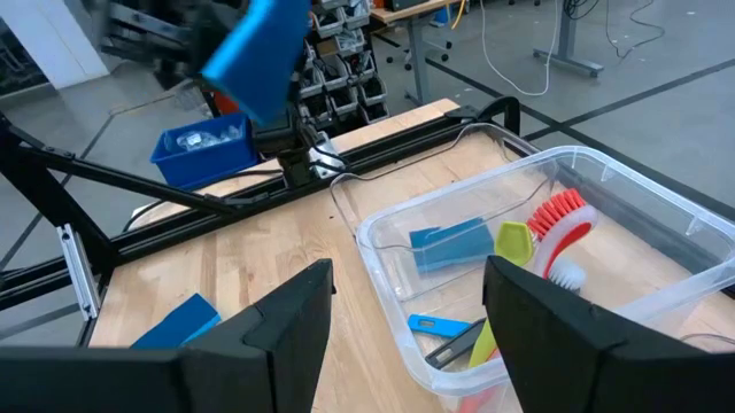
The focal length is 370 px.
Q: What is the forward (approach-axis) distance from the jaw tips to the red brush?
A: Still 24.9 centimeters.
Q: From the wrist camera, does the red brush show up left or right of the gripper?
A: My answer: right.
